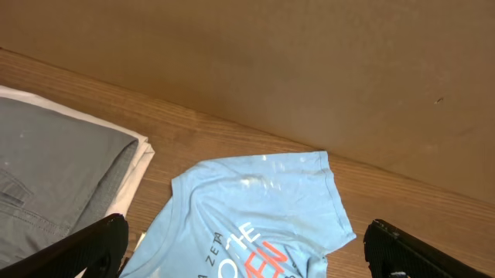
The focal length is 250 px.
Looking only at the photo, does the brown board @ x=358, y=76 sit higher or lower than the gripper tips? higher
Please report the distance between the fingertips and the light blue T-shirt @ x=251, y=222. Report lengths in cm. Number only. 36.5
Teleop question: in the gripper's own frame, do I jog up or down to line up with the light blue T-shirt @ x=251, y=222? down
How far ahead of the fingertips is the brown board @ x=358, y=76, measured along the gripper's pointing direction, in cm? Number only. 27.8
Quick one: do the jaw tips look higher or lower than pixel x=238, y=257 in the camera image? higher
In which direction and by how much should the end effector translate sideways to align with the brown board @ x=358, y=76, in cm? right 15.1
